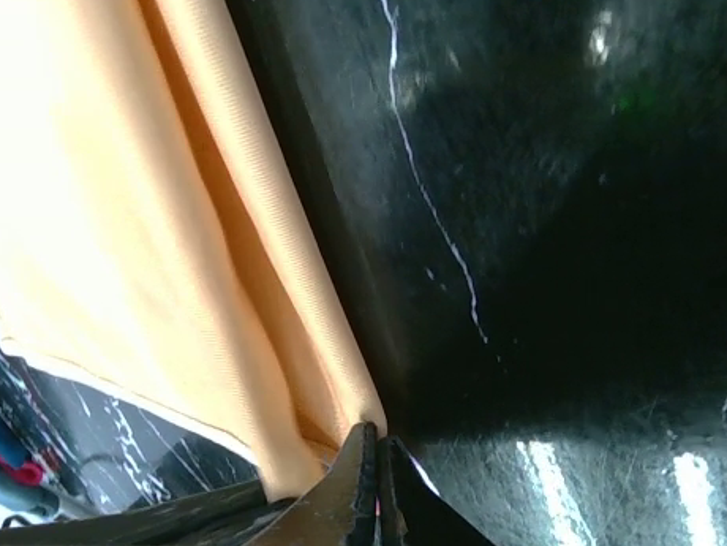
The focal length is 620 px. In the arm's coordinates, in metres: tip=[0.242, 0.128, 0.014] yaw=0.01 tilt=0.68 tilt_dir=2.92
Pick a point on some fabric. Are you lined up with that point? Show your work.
Fabric: at (73, 127)
Spot straight below the gripper: (387, 432)
Error right in the picture ≈ -0.093 m
Error up in the picture ≈ 0.056 m
Picture right, in the arm's axes = (cos(yaw), sin(yaw)) = (cos(0.01), sin(0.01)) = (1.000, 0.010)
Picture up, in the arm's axes = (-sin(yaw), cos(yaw)) = (-0.010, 1.000)
Move = error right · picture right + error up · picture up = -0.093 · (1.000, 0.010) + 0.056 · (-0.010, 1.000) = (-0.094, 0.055) m
Goal = tip + move = (0.242, 0.128) + (-0.094, 0.055) = (0.148, 0.183) m
Distance to move = √((-0.094)² + 0.055²) = 0.109 m
Lined up (within 0.02 m)? 0.109 ≥ 0.02, so no
